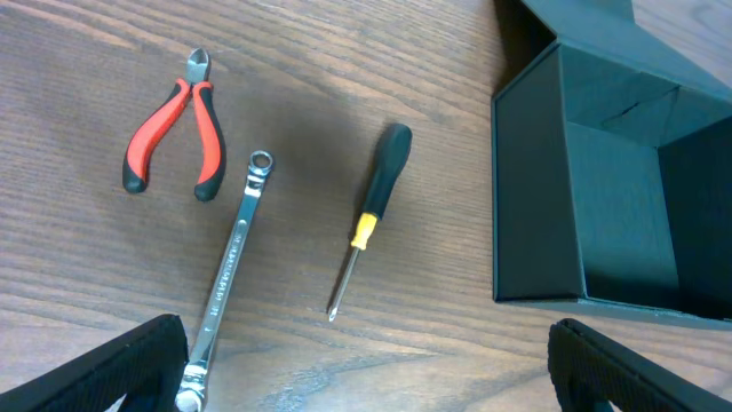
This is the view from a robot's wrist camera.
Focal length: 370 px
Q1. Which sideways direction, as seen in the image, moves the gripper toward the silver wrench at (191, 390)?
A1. Left.

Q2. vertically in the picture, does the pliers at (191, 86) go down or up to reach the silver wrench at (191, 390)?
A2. Down.

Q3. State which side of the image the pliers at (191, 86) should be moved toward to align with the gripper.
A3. Right.

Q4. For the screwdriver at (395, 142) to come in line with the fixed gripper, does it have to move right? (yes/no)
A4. No.

